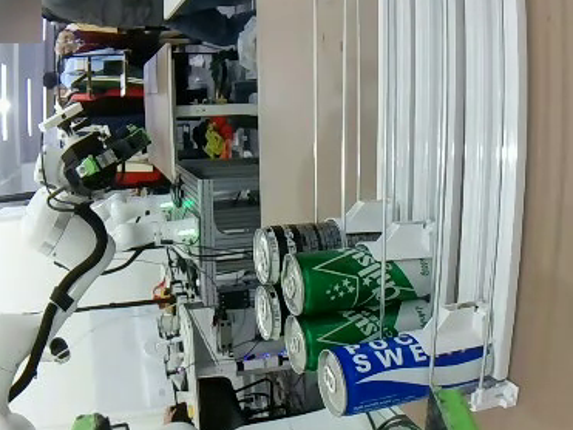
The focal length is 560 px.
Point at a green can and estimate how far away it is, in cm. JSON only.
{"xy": [322, 280], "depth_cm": 45.6}
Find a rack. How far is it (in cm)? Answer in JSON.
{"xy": [419, 25], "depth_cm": 47.5}
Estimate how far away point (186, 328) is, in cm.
274.2
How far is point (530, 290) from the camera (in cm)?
39.4
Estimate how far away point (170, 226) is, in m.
2.741
